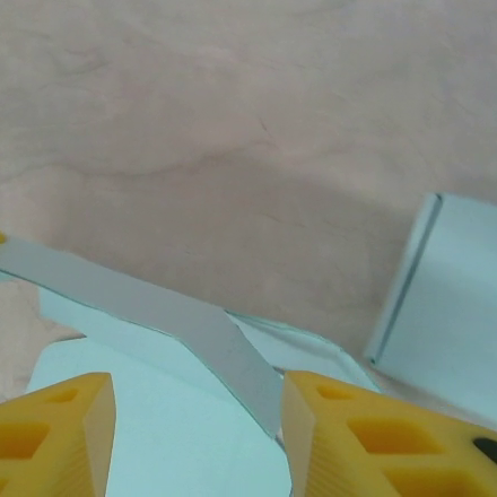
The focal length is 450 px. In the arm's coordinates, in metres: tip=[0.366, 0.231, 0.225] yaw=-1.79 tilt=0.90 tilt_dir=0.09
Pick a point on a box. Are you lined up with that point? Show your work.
Box: at (465, 282)
Spot straight below the gripper: (318, 400)
Gap right in the picture ≈ 0.086 m
Gap up in the picture ≈ 0.055 m
Picture right, in the arm's axes = (cos(yaw), sin(yaw)) = (cos(-1.79), sin(-1.79)) = (-0.217, -0.976)
Picture up, in the arm's axes = (-sin(yaw), cos(yaw)) = (0.976, -0.217)
Move = gap right × picture right + gap up × picture up = 0.086 × (-0.217, -0.976) + 0.055 × (0.976, -0.217) = (0.035, -0.096) m
Goal = tip + move = (0.366, 0.231) + (0.035, -0.096) = (0.401, 0.135) m
Distance to move = √(0.035² + (-0.096)²) = 0.102 m
Lined up (within 0.02 m)? 0.102 ≥ 0.02, so no
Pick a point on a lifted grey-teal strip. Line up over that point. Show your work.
Lifted grey-teal strip: at (139, 306)
Spot straight below the gripper: (318, 400)
Gap right in the picture ≈ -0.051 m
Gap up in the picture ≈ 0.037 m
Picture right, in the arm's axes = (cos(yaw), sin(yaw)) = (cos(-1.79), sin(-1.79)) = (-0.217, -0.976)
Picture up, in the arm's axes = (-sin(yaw), cos(yaw)) = (0.976, -0.217)
Move = gap right × picture right + gap up × picture up = -0.051 × (-0.217, -0.976) + 0.037 × (0.976, -0.217) = (0.047, 0.042) m
Goal = tip + move = (0.366, 0.231) + (0.047, 0.042) = (0.413, 0.273) m
Distance to move = √(0.047² + 0.042²) = 0.063 m
Lined up before moving (within 0.02 m)? 0.063 ≥ 0.02, so no
